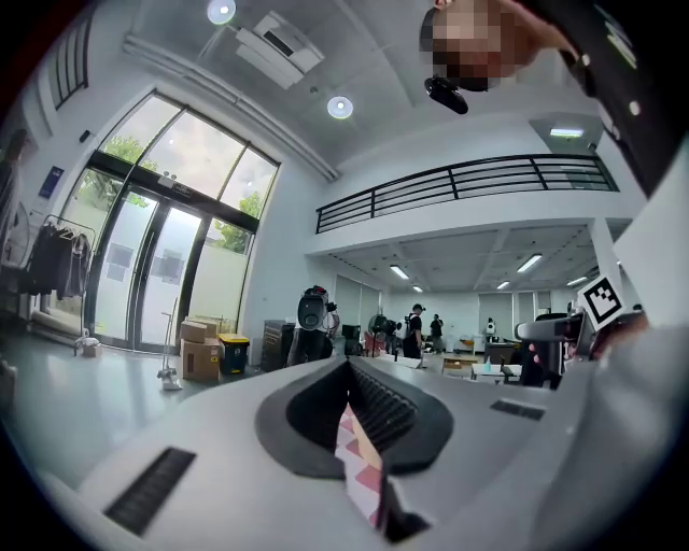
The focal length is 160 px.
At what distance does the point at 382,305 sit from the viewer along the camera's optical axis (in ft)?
23.088

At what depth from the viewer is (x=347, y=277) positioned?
16.688 feet

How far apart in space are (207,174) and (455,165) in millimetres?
4527

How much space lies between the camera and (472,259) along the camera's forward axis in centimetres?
330.6

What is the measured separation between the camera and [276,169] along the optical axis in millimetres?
3418

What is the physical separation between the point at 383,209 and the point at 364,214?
17.01 inches

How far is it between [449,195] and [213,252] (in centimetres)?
420.0

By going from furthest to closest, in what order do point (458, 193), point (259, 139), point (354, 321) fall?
point (354, 321) > point (259, 139) > point (458, 193)

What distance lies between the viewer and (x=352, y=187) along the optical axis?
3648mm

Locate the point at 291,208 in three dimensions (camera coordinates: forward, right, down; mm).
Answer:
(3464, -1229, -1580)

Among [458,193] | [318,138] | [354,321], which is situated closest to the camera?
[458,193]

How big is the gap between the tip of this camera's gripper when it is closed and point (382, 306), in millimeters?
7254

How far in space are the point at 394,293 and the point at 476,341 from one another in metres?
3.986

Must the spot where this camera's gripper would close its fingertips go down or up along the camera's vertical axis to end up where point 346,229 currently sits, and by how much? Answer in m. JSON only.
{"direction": "up", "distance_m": 0.992}

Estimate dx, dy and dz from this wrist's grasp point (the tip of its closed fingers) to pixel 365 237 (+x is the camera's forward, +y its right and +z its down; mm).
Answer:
(2739, 366, -764)

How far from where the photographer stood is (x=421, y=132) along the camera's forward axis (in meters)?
2.687

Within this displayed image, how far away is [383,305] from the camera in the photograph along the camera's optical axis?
7129 millimetres

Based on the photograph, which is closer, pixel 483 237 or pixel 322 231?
pixel 483 237

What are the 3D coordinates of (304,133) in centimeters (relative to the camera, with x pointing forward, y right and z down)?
(339.0, -106.9, -377.7)

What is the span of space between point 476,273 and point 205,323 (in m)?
6.411

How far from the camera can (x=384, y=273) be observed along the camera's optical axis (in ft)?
18.396

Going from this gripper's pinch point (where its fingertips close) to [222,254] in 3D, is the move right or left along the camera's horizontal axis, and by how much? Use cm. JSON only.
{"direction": "left", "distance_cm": 225.5}

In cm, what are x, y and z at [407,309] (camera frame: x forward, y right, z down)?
(677.8, 275.6, 143.9)

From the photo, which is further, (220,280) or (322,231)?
(322,231)

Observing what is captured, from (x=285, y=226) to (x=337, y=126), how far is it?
3.106 m

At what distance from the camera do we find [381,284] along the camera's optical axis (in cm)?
687.9

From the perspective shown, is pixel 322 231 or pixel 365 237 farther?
pixel 322 231
